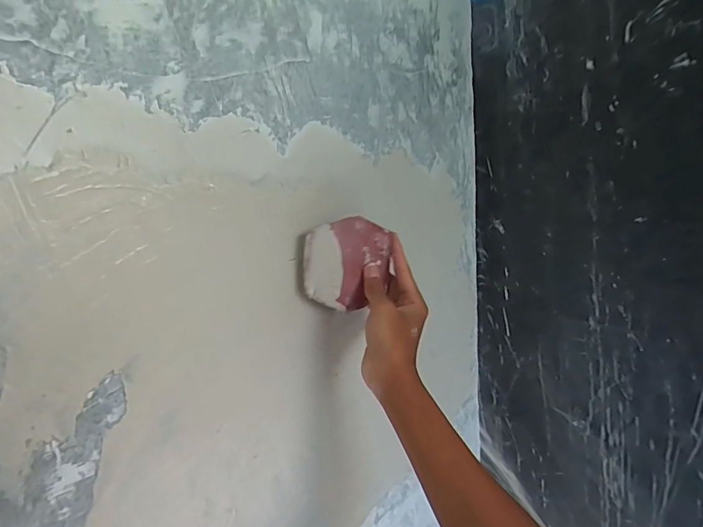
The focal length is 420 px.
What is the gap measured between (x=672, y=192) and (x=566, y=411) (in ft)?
1.482

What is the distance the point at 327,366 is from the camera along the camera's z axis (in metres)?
0.490

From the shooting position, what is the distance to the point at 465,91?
65.2cm

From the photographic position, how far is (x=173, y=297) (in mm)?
351

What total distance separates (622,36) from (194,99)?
531 mm

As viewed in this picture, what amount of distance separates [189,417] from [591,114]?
24.70 inches

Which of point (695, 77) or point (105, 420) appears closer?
point (105, 420)

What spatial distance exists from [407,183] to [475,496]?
38.3cm

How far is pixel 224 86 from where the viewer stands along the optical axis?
37.1 cm

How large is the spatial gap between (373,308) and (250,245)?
0.441 ft

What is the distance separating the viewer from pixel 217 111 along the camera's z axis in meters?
0.369

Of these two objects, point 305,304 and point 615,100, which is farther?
point 615,100

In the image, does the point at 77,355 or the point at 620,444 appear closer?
the point at 77,355

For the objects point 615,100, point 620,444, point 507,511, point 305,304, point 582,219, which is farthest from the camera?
point 620,444

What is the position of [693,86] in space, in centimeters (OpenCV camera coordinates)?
(39.3, -20.4, 48.4)

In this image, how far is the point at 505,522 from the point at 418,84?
50.8 cm

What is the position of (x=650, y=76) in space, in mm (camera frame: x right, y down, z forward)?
(373, -233, 525)

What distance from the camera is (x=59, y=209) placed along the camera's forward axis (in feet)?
0.959

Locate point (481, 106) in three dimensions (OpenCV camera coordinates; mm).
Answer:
(211, -255, 683)

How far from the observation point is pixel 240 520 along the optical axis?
0.416m

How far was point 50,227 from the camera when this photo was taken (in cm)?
28.9

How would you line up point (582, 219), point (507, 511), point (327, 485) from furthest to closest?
point (582, 219)
point (327, 485)
point (507, 511)

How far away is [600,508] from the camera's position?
0.837 metres
